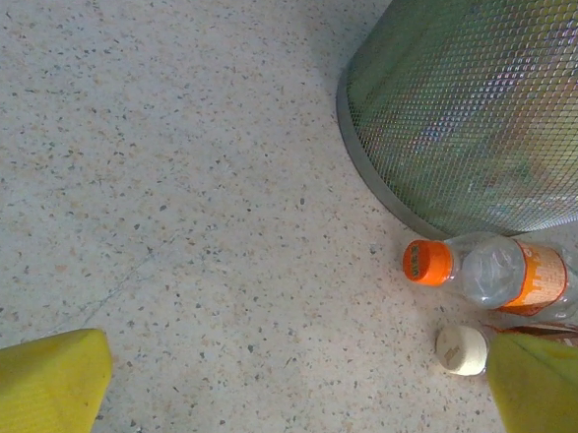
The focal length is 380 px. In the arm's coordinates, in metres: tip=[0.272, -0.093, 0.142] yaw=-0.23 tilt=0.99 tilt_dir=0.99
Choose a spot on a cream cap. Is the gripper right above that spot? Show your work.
Cream cap: pixel (462, 349)
Where the gripper would land: (184, 368)
Offset right in the picture ≈ 0.174 m
Offset up in the picture ≈ 0.014 m
Picture right, in the arm's axes = (cos(yaw), sin(yaw)) = (cos(-0.23), sin(-0.23)) = (0.974, -0.228)
Picture up, in the arm's axes = (-sin(yaw), cos(yaw)) = (0.228, 0.974)
Move = offset right · picture right + offset up · picture up = 0.174 · (0.974, -0.228) + 0.014 · (0.228, 0.974) = (0.173, -0.026) m
Goal = tip + move = (0.272, -0.093) + (0.173, -0.026) = (0.445, -0.119) m
Length of the move = √(0.173² + (-0.026)²) = 0.175 m
Lined up (within 0.02 m)? 0.175 ≥ 0.02, so no
